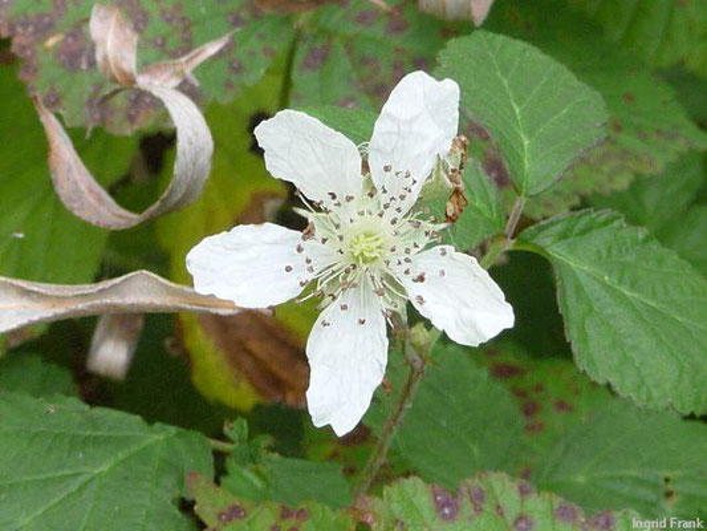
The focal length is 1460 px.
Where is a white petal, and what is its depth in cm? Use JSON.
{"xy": [346, 359], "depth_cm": 10.6}
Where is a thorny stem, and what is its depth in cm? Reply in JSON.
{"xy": [393, 418], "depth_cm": 11.7}
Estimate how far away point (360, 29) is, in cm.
14.7
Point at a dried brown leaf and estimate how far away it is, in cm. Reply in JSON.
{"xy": [100, 199], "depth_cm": 13.5}
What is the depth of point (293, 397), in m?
0.141
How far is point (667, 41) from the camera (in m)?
0.161
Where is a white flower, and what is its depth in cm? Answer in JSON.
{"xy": [357, 244], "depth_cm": 11.1}
